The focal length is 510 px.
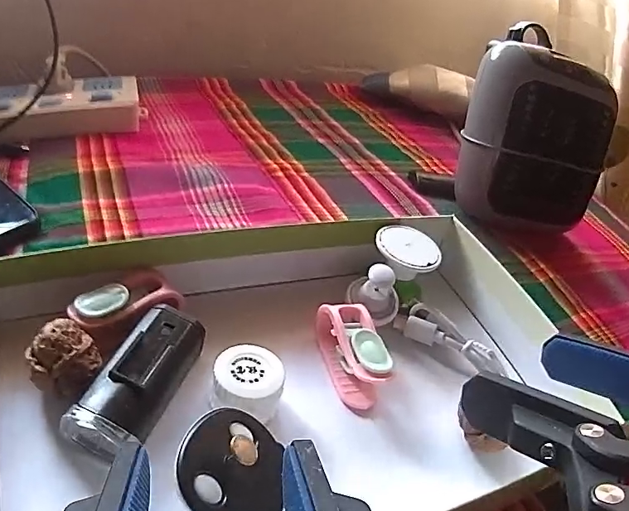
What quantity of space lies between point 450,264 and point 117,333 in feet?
0.610

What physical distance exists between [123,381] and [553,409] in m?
0.139

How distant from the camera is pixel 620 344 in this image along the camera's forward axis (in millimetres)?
289

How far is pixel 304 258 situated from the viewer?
253 millimetres

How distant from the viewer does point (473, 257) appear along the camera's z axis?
10.63 inches

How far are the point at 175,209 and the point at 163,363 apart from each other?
143 mm

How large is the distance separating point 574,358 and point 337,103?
0.407 meters

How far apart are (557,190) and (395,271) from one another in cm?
17.7

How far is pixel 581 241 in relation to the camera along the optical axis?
395 millimetres

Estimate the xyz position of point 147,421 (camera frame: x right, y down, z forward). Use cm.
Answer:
(-5.7, 5.8, 16.3)

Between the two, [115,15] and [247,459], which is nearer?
[247,459]

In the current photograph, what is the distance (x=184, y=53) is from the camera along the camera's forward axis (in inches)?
20.54

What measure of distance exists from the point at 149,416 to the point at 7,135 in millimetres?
293

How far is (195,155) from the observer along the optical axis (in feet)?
1.199

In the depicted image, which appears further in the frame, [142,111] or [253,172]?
[142,111]

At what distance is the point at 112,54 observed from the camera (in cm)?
48.9

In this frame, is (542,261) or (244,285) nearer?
(244,285)

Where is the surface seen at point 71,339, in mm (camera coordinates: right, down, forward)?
(-87, 29, 167)

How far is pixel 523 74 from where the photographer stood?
0.299m

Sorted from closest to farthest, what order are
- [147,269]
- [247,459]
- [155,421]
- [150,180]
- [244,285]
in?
1. [247,459]
2. [155,421]
3. [147,269]
4. [244,285]
5. [150,180]

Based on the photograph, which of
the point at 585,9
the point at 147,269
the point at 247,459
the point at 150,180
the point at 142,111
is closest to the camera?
the point at 247,459

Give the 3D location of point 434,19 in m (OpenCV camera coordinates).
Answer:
(0.167, -0.309, 0.609)

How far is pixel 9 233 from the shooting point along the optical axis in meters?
0.241
